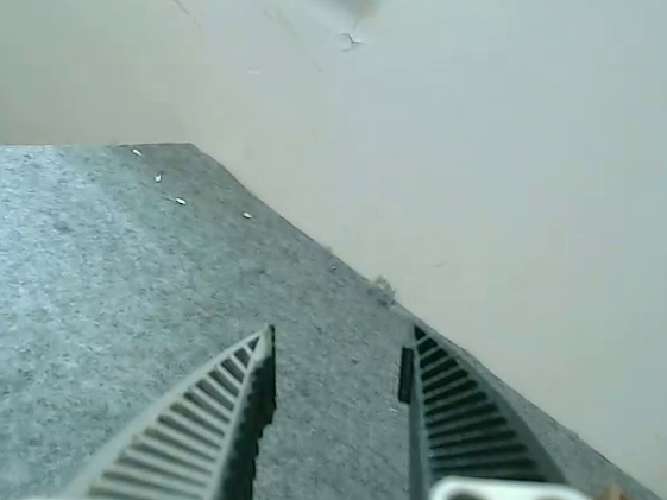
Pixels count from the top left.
The surface at x=375, y=5 has a depth from the camera of 54 centimetres.
The estimated distance from the surface at x=312, y=138 to the surface at x=181, y=245 is 23 centimetres.
The depth of the surface at x=312, y=138 is 62 centimetres.
The distance between the lens and the surface at x=621, y=107 is 45 centimetres.
The camera is separated from the surface at x=181, y=245 by 47 centimetres.
Looking through the camera, the surface at x=1, y=122 is about 93 centimetres away.
